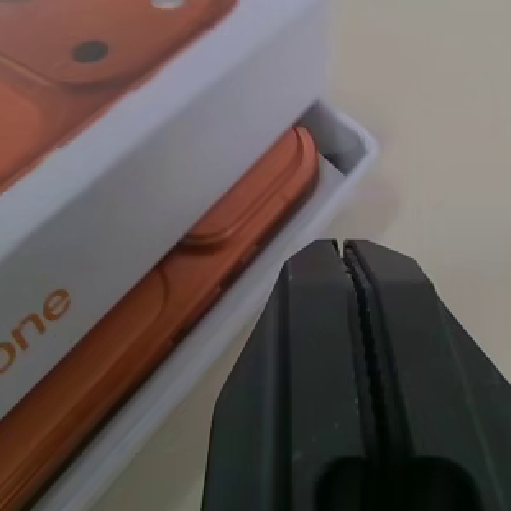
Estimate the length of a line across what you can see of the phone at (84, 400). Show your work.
Real size ≈ 1.3 cm
Endpoints: (54, 369), (104, 420)
Size in pixels = √((104 − 54)² + (420 − 369)²) = 71 px
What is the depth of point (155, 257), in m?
0.121
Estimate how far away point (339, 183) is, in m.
0.156
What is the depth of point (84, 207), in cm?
10.1
